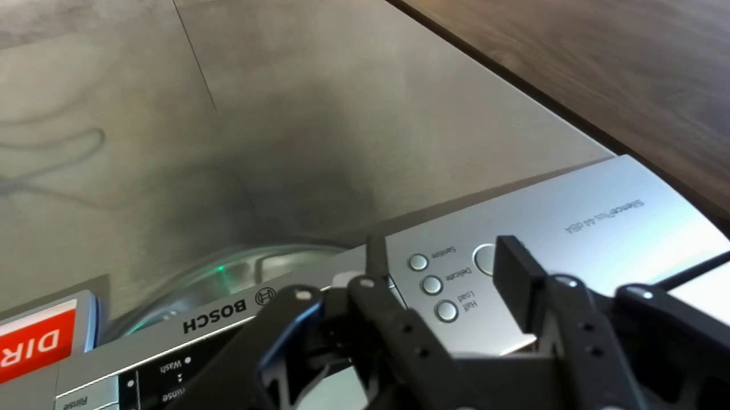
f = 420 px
Operator: Depth to the dark panel @ column 157, row 373, please.
Robot: 215 mm
Operator: What's the as-the-crow-flies distance from point column 667, row 117 to the dark panel @ column 157, row 373?
Robot: 413 mm
Operator: From the camera's point of view, which is nearer: point column 420, row 217 or point column 267, row 84?
Robot: Point column 420, row 217
Operator: i need the depth for point column 8, row 33
Robot: 675 mm
Operator: Estimate depth: point column 345, row 132.
Robot: 370 mm
